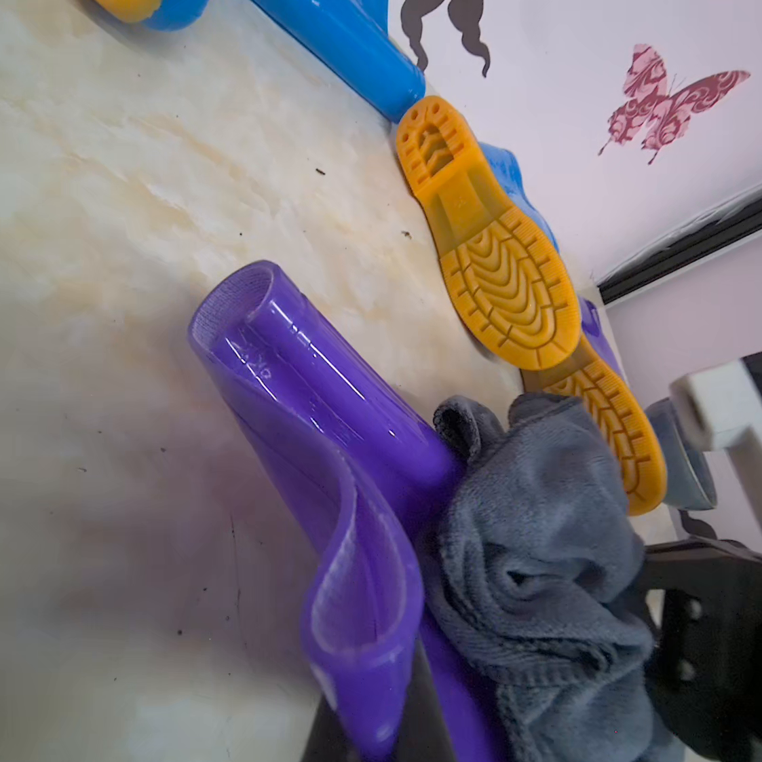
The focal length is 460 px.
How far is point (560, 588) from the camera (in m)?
0.16
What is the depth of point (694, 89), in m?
0.64
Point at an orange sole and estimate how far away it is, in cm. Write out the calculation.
Pixel: (510, 290)
Edge pixels: (409, 110), (554, 365)
Apparent size = sqrt((554 - 409)^2 + (365 - 110)^2) = 293 px
Real size: about 24.0 cm
Depth = focal length * real size / apparent size = 460 * 24.0 / 293 = 37.7 cm
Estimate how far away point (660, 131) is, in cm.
68.6
